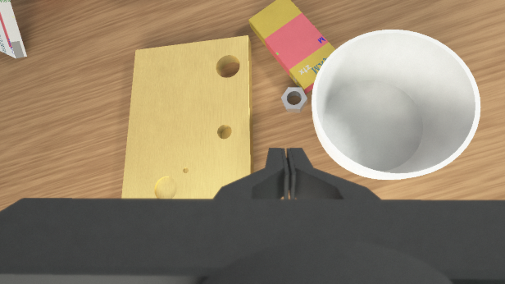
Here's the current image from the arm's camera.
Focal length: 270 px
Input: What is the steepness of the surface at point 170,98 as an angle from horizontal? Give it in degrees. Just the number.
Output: 0
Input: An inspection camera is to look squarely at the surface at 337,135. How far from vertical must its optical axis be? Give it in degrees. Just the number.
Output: 0
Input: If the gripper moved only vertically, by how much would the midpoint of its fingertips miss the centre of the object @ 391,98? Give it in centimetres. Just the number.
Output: 10.0
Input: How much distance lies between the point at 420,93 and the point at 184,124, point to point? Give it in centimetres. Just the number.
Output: 25.7
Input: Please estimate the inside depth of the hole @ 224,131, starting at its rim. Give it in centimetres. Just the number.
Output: 1.6
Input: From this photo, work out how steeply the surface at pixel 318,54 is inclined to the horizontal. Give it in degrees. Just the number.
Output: 0
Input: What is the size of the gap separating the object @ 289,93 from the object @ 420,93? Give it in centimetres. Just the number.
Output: 1.6
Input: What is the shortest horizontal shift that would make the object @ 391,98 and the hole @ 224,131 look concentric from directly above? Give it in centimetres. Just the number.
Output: 16.0
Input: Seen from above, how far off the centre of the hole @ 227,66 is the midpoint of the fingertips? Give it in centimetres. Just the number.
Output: 15.6
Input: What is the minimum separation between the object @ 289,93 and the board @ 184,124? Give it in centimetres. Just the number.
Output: 3.6
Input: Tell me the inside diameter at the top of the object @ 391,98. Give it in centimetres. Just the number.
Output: 12.1
